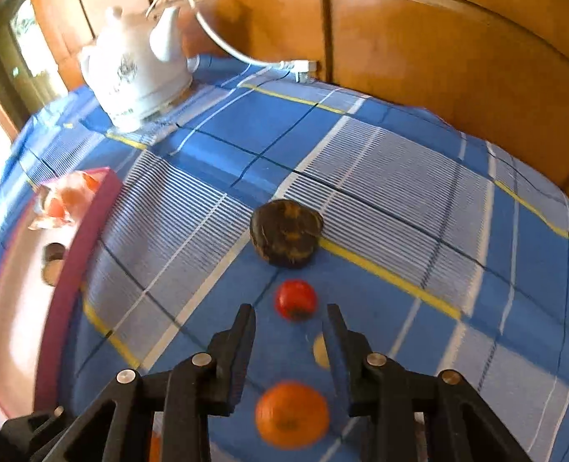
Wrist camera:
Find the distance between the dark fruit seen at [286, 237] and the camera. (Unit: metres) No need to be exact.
0.16 m.
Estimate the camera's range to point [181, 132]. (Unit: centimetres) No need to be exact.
27 cm.
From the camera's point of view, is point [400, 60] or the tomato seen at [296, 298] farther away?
Point [400, 60].
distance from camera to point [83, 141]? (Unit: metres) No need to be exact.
0.34 m.
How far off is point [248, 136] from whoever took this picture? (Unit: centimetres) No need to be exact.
25 cm.
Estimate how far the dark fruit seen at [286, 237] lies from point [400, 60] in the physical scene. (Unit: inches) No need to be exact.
11 in.
